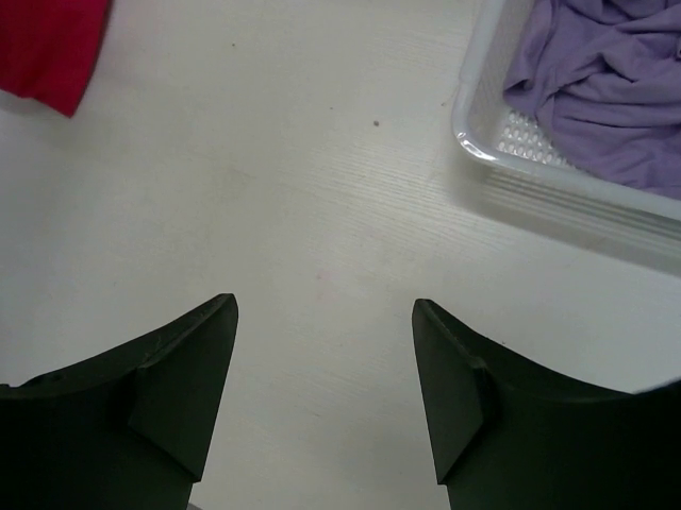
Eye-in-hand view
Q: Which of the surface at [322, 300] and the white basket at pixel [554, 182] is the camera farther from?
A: the surface at [322, 300]
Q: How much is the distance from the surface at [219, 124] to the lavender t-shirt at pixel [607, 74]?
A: approx. 41.0 cm
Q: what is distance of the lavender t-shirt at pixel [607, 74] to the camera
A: approx. 37.8 cm
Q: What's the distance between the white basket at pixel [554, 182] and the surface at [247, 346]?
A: approx. 35.2 cm
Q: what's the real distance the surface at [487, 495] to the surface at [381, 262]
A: approx. 37.0 cm
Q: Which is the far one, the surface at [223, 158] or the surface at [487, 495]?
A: the surface at [223, 158]
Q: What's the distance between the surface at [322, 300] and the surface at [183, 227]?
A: approx. 19.5 cm
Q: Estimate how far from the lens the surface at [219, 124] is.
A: approx. 50.2 cm
